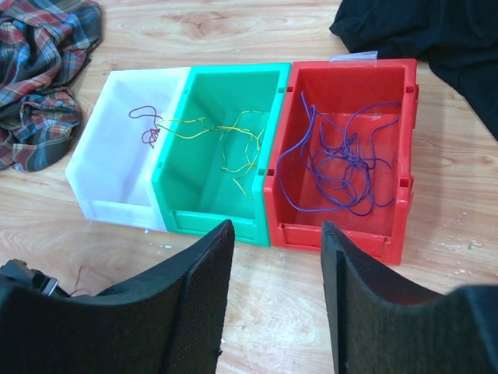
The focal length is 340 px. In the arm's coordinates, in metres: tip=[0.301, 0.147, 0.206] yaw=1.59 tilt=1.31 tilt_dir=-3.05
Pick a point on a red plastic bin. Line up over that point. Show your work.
Red plastic bin: at (344, 86)
Going straight down, the gripper lands at: (340, 288)
Error right in the image ~ 0.025 m
Error up in the image ~ 0.192 m
Image right, in the arm's axes = (cos(yaw), sin(yaw)) = (cos(1.59), sin(1.59)) = (-0.019, 1.000)
Image up, in the arm's axes = (-sin(yaw), cos(yaw)) = (-1.000, -0.019)
Move = error right * image right + error up * image up = 0.025 * (-0.019, 1.000) + 0.192 * (-1.000, -0.019) = (-0.192, 0.021) m
New position = tip + move = (0.301, 0.147) + (-0.192, 0.021) = (0.109, 0.168) m
Length of the move = sqrt((-0.192)**2 + 0.021**2) = 0.193 m
Lined up already (within 0.02 m)? 0.193 >= 0.02, so no
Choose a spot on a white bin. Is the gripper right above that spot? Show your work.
White bin: at (110, 167)
Going straight down, the gripper lands at: (340, 288)
Error right in the image ~ -0.273 m
Error up in the image ~ 0.151 m
Image right, in the arm's axes = (cos(yaw), sin(yaw)) = (cos(1.59), sin(1.59)) = (-0.019, 1.000)
Image up, in the arm's axes = (-sin(yaw), cos(yaw)) = (-1.000, -0.019)
Move = error right * image right + error up * image up = -0.273 * (-0.019, 1.000) + 0.151 * (-1.000, -0.019) = (-0.146, -0.276) m
New position = tip + move = (0.301, 0.147) + (-0.146, -0.276) = (0.155, -0.129) m
Length of the move = sqrt((-0.146)**2 + (-0.276)**2) = 0.312 m
Lined up (within 0.02 m)? 0.312 >= 0.02, so no
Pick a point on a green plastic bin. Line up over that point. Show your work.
Green plastic bin: at (201, 199)
Going straight down, the gripper lands at: (340, 288)
Error right in the image ~ -0.157 m
Error up in the image ~ 0.107 m
Image right, in the arm's axes = (cos(yaw), sin(yaw)) = (cos(1.59), sin(1.59)) = (-0.019, 1.000)
Image up, in the arm's axes = (-sin(yaw), cos(yaw)) = (-1.000, -0.019)
Move = error right * image right + error up * image up = -0.157 * (-0.019, 1.000) + 0.107 * (-1.000, -0.019) = (-0.104, -0.159) m
New position = tip + move = (0.301, 0.147) + (-0.104, -0.159) = (0.197, -0.012) m
Length of the move = sqrt((-0.104)**2 + (-0.159)**2) = 0.190 m
Lined up already (within 0.02 m)? 0.190 >= 0.02, so no
